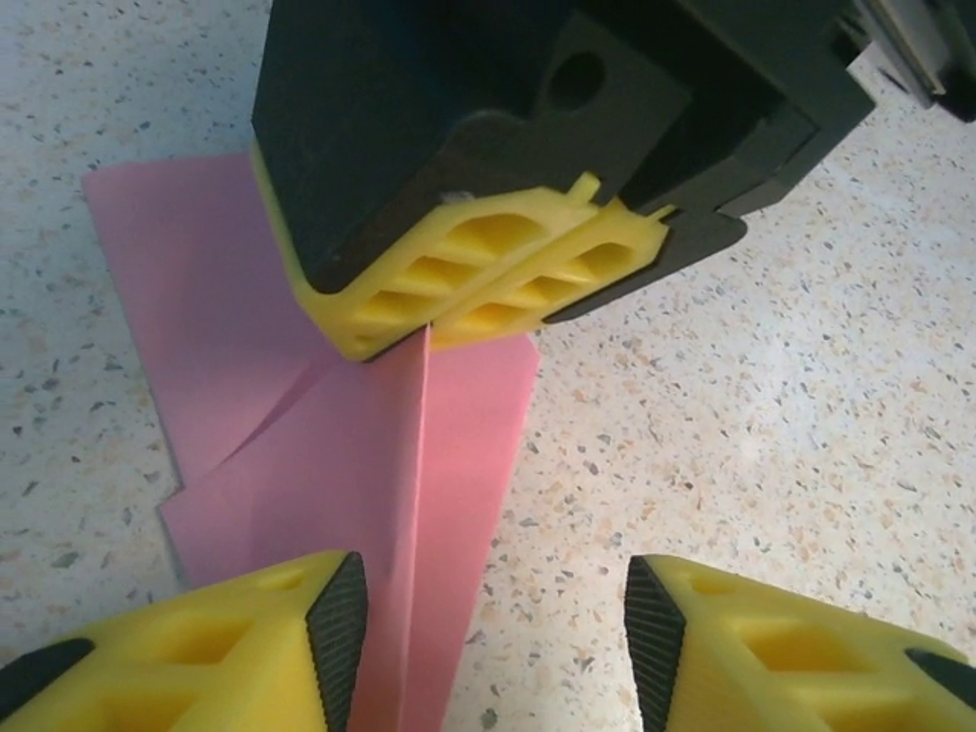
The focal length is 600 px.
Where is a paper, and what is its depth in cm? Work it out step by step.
Location: (310, 450)
Edge pixels: (181, 471), (529, 387)
Span in the image = √((529 − 181)² + (471 − 387)²) = 358 px
Actual span ≈ 8.7 cm
Depth = focal length × actual span / span in the image = 600 × 8.7 / 358 = 14.6 cm
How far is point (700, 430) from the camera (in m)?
0.169
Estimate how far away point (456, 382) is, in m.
0.158
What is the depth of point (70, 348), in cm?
13.8
